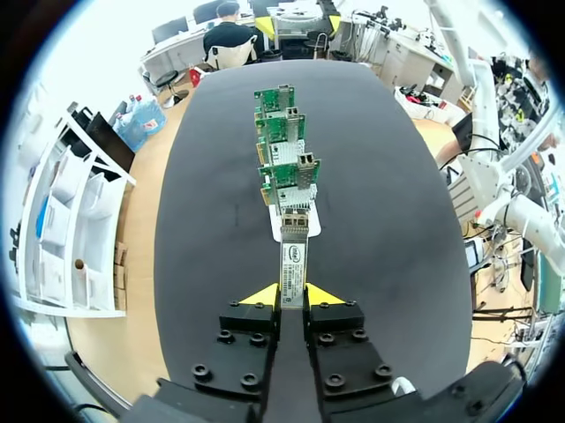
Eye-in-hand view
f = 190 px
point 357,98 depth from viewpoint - 45 cm.
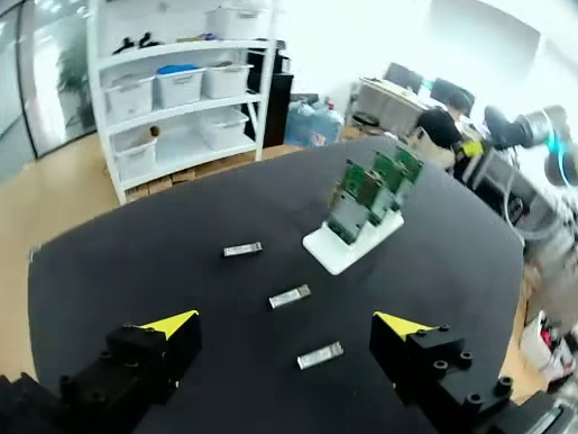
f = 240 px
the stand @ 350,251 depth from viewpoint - 38 cm.
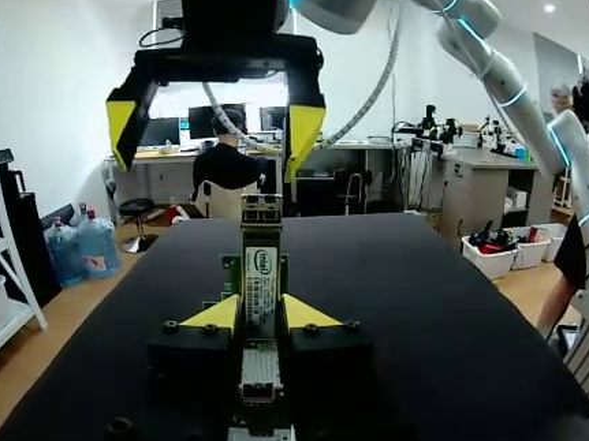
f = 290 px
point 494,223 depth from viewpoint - 177 cm.
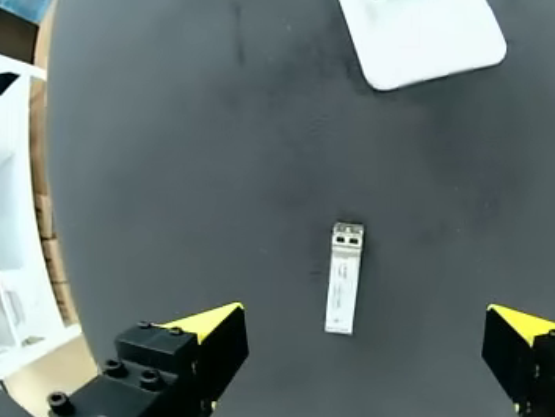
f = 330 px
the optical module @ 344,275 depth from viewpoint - 16 cm.
